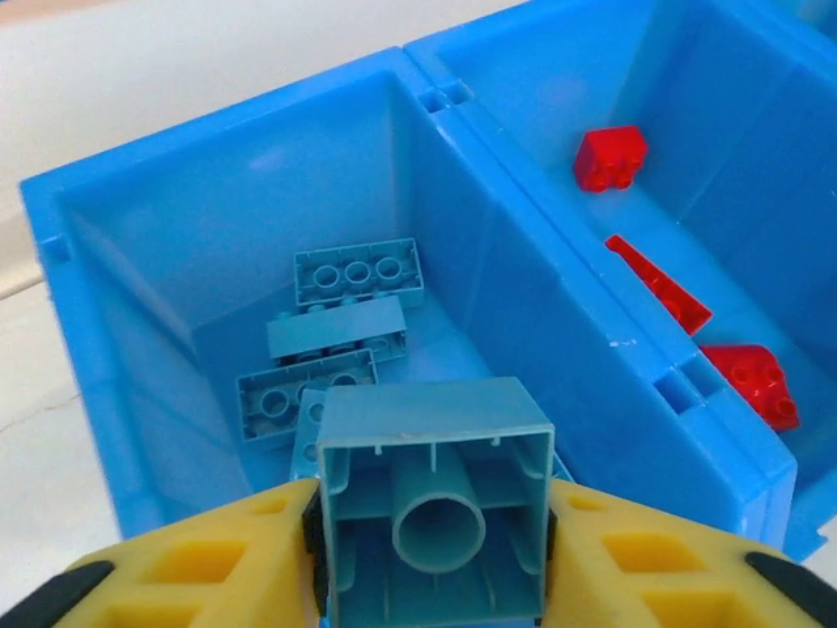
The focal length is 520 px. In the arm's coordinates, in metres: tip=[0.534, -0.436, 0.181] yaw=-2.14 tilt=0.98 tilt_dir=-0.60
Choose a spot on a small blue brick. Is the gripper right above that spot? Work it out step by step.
Small blue brick: pixel (361, 271)
Spot straight below the gripper: (427, 504)
Gap right in the image: about -0.028 m
Gap up in the image: about 0.135 m
Image right, in the arm's axes = (cos(yaw), sin(yaw)) = (cos(-2.14), sin(-2.14)) = (-0.539, -0.842)
Image up, in the arm's axes = (-sin(yaw), cos(yaw)) = (0.842, -0.539)
Move = gap right * image right + gap up * image up = -0.028 * (-0.539, -0.842) + 0.135 * (0.842, -0.539) = (0.129, -0.049) m
Goal = tip + move = (0.534, -0.436) + (0.129, -0.049) = (0.663, -0.485) m
Distance to move = sqrt(0.129^2 + (-0.049)^2) = 0.138 m
Lined up (within 0.02 m)? 0.138 >= 0.02, so no
